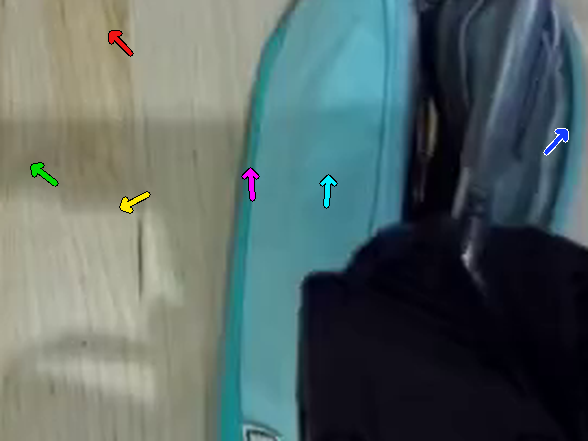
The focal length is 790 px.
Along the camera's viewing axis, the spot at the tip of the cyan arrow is 239mm out.
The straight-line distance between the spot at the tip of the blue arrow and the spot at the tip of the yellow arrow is 163mm.
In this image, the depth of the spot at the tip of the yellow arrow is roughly 303mm.
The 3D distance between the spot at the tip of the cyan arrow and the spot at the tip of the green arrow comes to 125mm.
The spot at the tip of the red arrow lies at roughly 305mm from the camera.
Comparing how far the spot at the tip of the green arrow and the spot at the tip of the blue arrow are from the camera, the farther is the spot at the tip of the green arrow.
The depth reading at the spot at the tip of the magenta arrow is 289mm.
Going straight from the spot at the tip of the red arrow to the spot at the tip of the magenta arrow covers 79mm.
